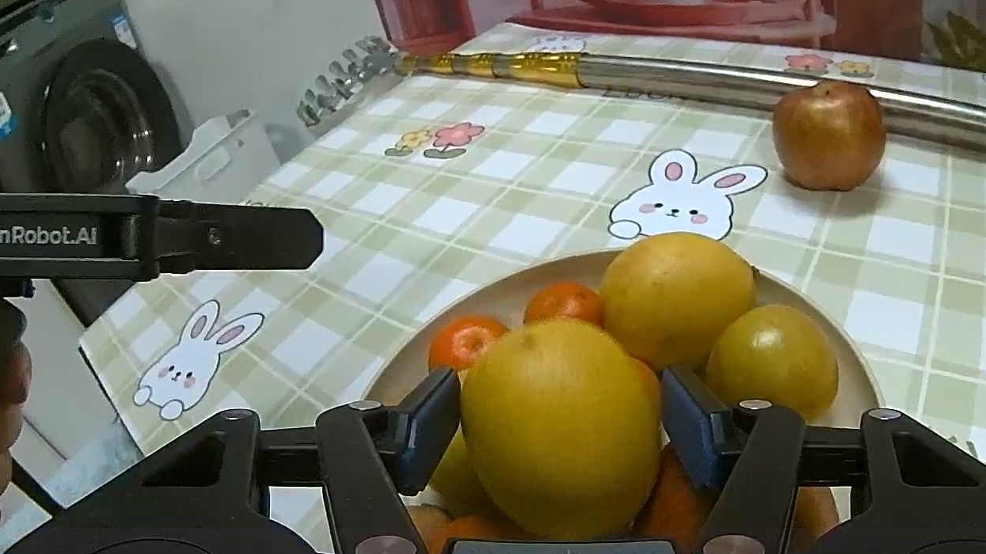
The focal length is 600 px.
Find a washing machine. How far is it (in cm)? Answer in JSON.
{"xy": [62, 105], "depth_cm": 90.8}
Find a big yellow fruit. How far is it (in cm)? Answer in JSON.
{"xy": [555, 405], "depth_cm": 11.7}
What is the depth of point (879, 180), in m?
0.316
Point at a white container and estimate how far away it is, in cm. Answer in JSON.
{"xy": [230, 155], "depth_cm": 110.5}
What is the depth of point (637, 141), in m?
0.402
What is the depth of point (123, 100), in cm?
114.2
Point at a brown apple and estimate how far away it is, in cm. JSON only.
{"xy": [828, 127], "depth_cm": 28.5}
